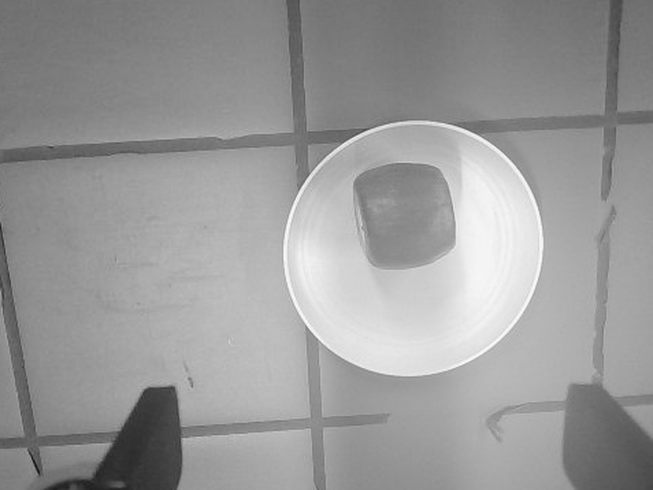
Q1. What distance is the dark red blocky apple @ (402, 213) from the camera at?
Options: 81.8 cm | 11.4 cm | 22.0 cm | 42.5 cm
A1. 42.5 cm

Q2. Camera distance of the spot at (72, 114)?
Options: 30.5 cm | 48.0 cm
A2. 48.0 cm

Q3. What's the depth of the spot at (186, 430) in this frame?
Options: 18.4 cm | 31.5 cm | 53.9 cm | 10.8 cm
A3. 53.9 cm

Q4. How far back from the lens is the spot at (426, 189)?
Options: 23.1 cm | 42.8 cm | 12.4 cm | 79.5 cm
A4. 42.8 cm

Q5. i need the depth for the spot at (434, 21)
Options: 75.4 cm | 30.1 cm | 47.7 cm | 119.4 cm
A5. 47.7 cm

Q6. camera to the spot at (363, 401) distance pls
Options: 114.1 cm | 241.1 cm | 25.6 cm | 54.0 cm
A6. 54.0 cm

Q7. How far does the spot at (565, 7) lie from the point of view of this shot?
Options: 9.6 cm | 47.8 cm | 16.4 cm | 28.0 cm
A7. 47.8 cm

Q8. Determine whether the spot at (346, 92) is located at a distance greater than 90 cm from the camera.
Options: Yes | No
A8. No

